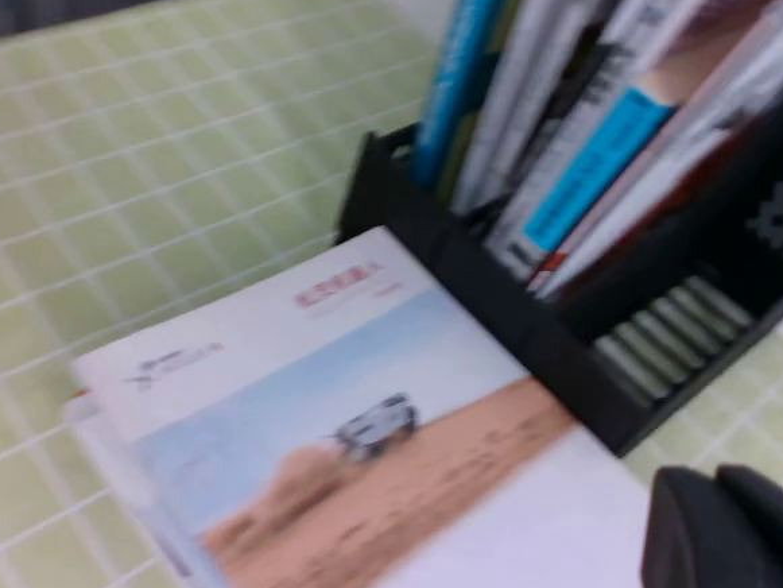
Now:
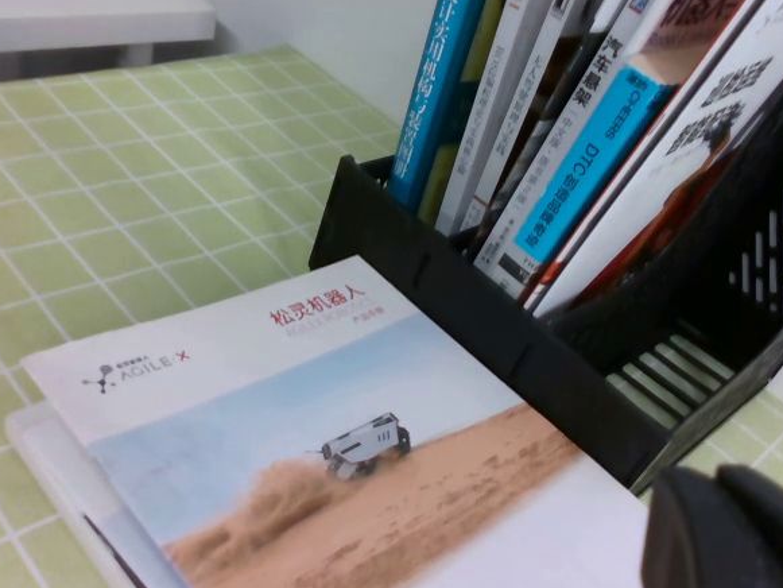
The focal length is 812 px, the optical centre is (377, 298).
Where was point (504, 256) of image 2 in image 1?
[513, 242]
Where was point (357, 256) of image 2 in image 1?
[380, 227]
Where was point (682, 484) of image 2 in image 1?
on the gripper
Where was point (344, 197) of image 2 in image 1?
[367, 169]
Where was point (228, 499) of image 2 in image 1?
[254, 485]
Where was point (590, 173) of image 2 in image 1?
[592, 179]
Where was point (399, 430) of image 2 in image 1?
[408, 410]
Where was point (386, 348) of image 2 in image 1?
[401, 327]
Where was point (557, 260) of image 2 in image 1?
[560, 251]
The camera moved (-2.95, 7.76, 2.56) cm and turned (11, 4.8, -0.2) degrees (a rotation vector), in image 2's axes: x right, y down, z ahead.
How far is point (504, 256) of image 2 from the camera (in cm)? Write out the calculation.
Match in image 1: (513, 242)
Lens distortion: small
Corrected for the turn = (513, 242) rotated by (-11, -4.8, 0.2) degrees = (444, 399)
Shift in y = 399 − 256 = 143 px
Pixels from centre = 399 − 298 = 101 px
Depth = (focal length × move down − pixels from centre × move ahead) ÷ shift = (812 × 7.76 − 101 × 2.56) ÷ 143 = (6301.12 − 258.56) ÷ 143 = 6042.56 ÷ 143 = 42.3 cm
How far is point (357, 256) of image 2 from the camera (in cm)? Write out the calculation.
Match in image 1: (380, 227)
Lens distortion: small
Corrected for the turn = (380, 227) rotated by (-11, -4.8, 0.2) degrees = (312, 383)
Shift in y = 383 − 256 = 127 px
Pixels from centre = 383 − 298 = 85 px
Depth = (focal length × move down − pixels from centre × move ahead) ÷ shift = (812 × 7.76 − 85 × 2.56) ÷ 127 = (6301.12 − 217.6) ÷ 127 = 6083.52 ÷ 127 = 47.9 cm
